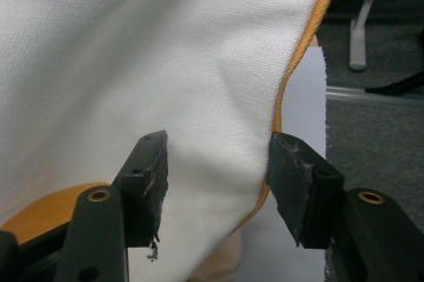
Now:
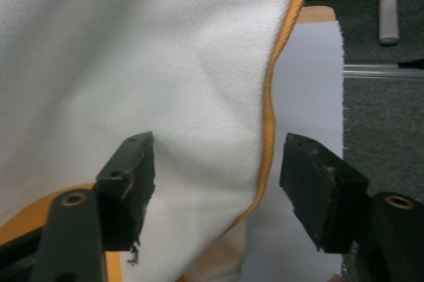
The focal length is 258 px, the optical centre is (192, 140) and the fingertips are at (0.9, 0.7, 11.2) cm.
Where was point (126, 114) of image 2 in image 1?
[145, 114]
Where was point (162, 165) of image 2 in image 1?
[174, 165]
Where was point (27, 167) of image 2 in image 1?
[43, 164]
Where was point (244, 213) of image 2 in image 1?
[248, 216]
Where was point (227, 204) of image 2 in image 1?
[233, 207]
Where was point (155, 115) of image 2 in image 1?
[172, 117]
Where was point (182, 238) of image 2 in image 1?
[190, 240]
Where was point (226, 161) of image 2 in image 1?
[235, 165]
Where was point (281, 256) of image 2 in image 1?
[272, 261]
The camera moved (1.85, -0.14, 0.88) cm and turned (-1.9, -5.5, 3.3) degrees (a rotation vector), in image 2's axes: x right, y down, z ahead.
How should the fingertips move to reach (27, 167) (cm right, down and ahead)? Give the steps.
In image 1: (43, 164)
Lens distortion: small
Corrected for the turn = (43, 164) rotated by (1.9, 5.5, -3.3) degrees = (76, 162)
Shift in x = 76 - 27 = 49 px
Pixels from centre = 76 - 192 = -116 px
Depth = (focal length × move right - pixels from centre × move ahead) / shift = (258 × 1.85 - (-116) × 0.88) / 49 = (477.3 - (-102.08)) / 49 = 579.38 / 49 = 11.8 cm
Right of the camera = (x - centre x) × depth / focal length = (27 - 192) × 11.8 / 258 = -7.5 cm
Down from the camera = (y - centre y) × depth / focal length = (167 - 140) × 11.8 / 258 = 1.2 cm
Offset = (right, down, depth) - fingertips = (-7.5, 1.2, 11.8) - (0.9, 0.7, 11.2) = (-8.4, 0.5, 0.6) cm
Is that point where the fingertips would close? no
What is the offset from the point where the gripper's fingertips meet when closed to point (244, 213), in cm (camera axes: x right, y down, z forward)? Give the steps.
In image 1: (248, 216)
Lens distortion: small
Corrected for the turn = (248, 216) rotated by (1.9, 5.5, -3.3) degrees = (278, 205)
Shift in x = 278 - 244 = 34 px
Pixels from centre = 278 - 192 = 86 px
Depth = (focal length × move right - pixels from centre × move ahead) / shift = (258 × 1.85 - 86 × 0.88) / 34 = (477.3 - 75.68) / 34 = 401.62 / 34 = 11.8 cm
Right of the camera = (x - centre x) × depth / focal length = (244 - 192) × 11.8 / 258 = 2.4 cm
Down from the camera = (y - centre y) × depth / focal length = (213 - 140) × 11.8 / 258 = 3.3 cm
Offset = (right, down, depth) - fingertips = (2.4, 3.3, 11.8) - (0.9, 0.7, 11.2) = (1.5, 2.6, 0.6) cm
Is that point where the fingertips would close? no
